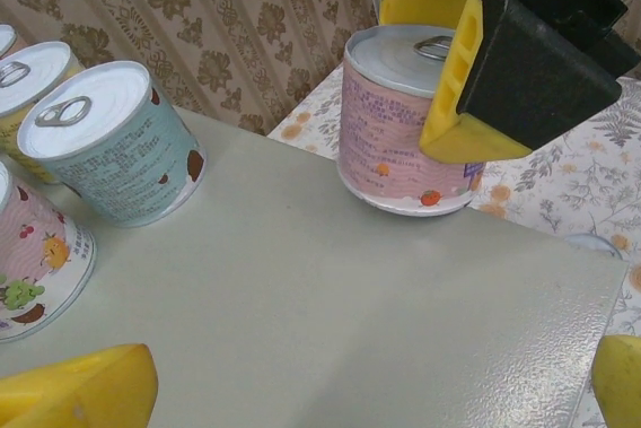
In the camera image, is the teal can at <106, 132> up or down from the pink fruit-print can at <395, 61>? Down.
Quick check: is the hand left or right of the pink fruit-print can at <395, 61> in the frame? Left.
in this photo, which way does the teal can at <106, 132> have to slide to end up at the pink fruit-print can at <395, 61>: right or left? Right.
